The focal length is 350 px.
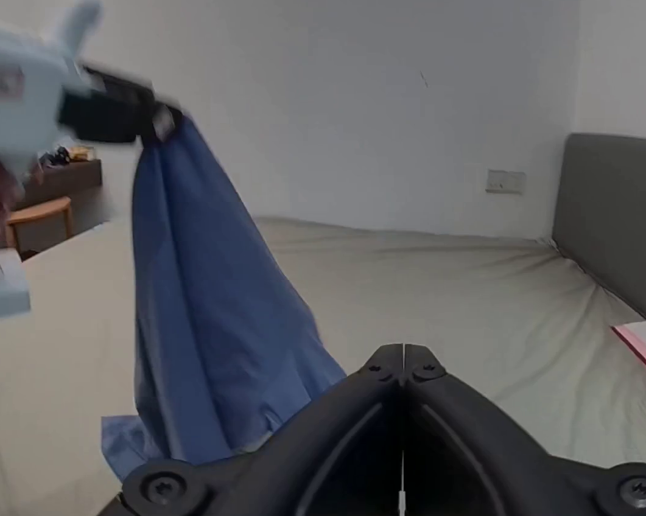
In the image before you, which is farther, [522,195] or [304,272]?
[522,195]

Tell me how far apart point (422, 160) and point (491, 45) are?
57.0cm

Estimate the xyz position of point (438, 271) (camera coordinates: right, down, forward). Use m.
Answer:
(0.362, 0.047, 1.058)

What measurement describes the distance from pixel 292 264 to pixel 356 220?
18.28 inches

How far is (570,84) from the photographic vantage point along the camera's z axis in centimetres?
105.2

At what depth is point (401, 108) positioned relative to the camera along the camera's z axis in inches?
49.35

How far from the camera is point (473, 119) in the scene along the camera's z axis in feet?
3.970

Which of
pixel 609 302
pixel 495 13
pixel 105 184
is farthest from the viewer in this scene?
pixel 105 184

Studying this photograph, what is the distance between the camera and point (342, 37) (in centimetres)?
119.3

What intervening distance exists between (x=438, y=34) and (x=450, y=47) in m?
0.073

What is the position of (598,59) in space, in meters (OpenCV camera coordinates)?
(1.033, -0.751, 0.868)

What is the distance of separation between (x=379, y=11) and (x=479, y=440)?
58.20 inches

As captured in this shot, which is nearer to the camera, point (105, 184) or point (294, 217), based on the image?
point (294, 217)

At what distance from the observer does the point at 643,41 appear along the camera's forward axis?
0.600 m

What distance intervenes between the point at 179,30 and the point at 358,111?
94.7cm

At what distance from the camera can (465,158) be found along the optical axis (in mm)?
1274

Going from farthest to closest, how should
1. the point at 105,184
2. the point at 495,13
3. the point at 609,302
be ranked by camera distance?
the point at 105,184
the point at 495,13
the point at 609,302

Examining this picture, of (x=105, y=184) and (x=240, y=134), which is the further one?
(x=105, y=184)

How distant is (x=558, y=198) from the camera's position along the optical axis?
1.206 metres

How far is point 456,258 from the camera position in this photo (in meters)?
1.153

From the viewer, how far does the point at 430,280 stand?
100.4 centimetres

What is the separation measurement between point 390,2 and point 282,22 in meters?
0.459

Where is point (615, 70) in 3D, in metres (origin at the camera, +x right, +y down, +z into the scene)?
(1.014, -0.649, 0.780)
